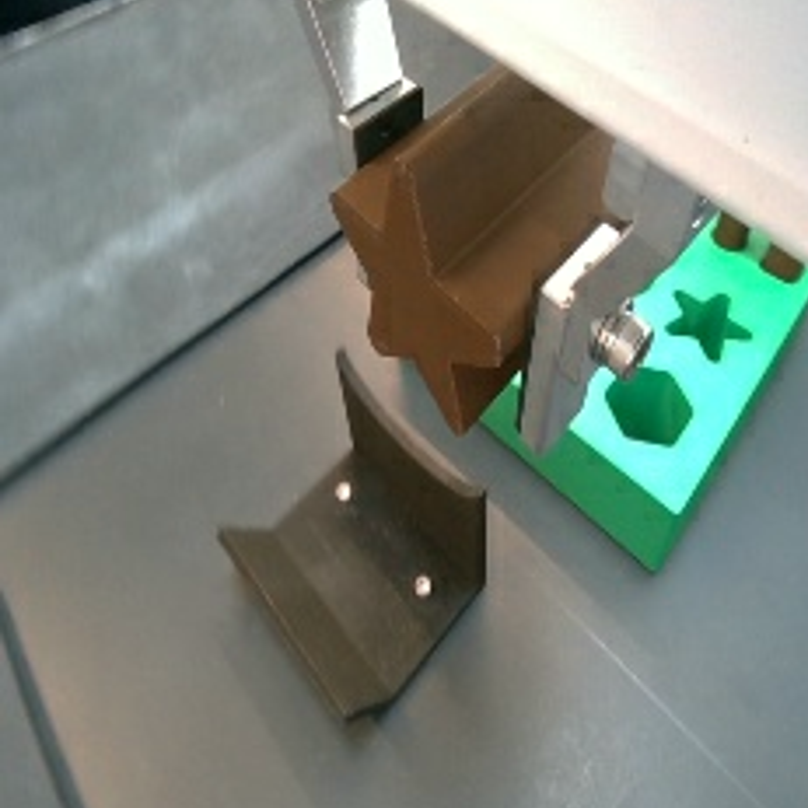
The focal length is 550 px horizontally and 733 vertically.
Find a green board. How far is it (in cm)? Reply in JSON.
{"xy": [638, 459], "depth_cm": 31.3}
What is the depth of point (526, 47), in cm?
8.0
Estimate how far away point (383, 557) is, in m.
0.339
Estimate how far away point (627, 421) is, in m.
0.377
